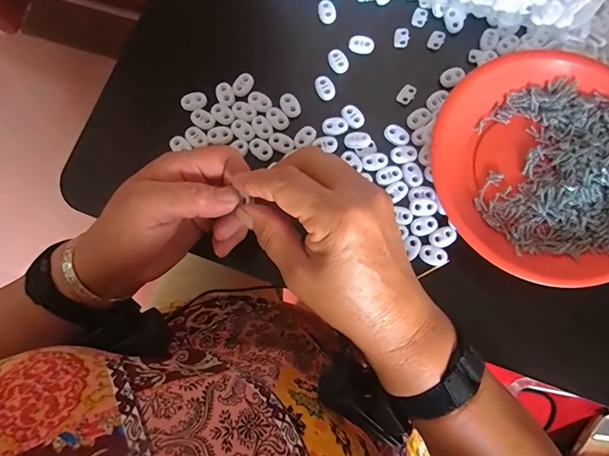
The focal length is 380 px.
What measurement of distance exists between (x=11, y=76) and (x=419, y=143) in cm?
147.9

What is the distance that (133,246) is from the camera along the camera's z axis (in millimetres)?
235

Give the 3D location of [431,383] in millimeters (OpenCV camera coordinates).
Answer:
(73, 90, 222)

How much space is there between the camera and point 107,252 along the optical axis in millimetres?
241

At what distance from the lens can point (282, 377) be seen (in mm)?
266

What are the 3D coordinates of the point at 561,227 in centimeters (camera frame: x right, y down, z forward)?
(21.2, 0.0, 31.7)

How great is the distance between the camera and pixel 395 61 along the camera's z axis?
357mm

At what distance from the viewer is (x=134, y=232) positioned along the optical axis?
0.755 feet

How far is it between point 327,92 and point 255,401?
25.9 centimetres

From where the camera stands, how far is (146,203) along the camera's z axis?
225 millimetres

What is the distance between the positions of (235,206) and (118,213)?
6.9 centimetres

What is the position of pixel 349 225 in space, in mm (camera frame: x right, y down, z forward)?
(23, -1, 194)

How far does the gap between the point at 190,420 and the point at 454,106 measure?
0.979ft

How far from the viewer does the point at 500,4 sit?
0.333 meters

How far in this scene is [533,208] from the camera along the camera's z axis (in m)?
0.320

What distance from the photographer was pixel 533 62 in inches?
12.82

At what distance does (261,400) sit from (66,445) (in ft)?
0.324

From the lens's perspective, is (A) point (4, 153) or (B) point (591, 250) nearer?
(B) point (591, 250)

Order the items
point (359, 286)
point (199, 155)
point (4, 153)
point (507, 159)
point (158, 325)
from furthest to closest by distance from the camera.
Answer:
point (4, 153) → point (507, 159) → point (158, 325) → point (199, 155) → point (359, 286)

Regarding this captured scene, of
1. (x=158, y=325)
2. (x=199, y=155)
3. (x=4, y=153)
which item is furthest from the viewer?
(x=4, y=153)

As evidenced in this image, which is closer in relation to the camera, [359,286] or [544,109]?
[359,286]

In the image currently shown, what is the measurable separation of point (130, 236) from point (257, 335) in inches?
6.42

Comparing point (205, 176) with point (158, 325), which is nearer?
point (205, 176)
